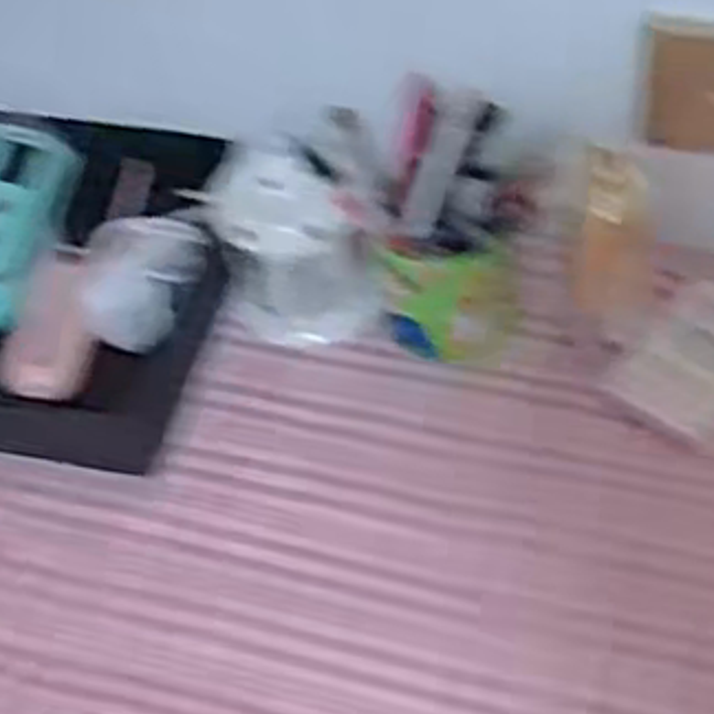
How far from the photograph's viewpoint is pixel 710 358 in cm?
80.9

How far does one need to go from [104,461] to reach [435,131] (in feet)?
0.89

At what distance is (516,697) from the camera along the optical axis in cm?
72.3

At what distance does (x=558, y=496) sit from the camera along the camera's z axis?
788 mm

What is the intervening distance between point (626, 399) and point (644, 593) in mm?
115

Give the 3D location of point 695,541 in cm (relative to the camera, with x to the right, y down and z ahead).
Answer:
(18.2, 9.9, 76.1)

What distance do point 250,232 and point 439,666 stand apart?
0.27 metres

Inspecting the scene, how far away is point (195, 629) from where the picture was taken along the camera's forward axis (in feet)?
2.56

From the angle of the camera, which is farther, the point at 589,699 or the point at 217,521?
the point at 217,521

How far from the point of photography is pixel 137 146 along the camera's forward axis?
0.91m

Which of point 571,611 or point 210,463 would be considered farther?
point 210,463

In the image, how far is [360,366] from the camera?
2.770 ft

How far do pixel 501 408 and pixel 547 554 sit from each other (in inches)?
3.62

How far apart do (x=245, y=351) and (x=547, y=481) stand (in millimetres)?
197

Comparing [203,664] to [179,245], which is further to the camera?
[179,245]

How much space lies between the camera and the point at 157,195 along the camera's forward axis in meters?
0.92

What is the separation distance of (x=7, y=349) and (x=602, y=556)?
1.173 feet

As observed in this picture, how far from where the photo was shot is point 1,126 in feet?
2.98

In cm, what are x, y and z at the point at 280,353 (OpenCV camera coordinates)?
(-4.5, -0.2, 85.1)

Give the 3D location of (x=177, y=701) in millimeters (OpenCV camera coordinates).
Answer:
(-92, 178, 745)

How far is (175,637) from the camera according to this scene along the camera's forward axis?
775 millimetres
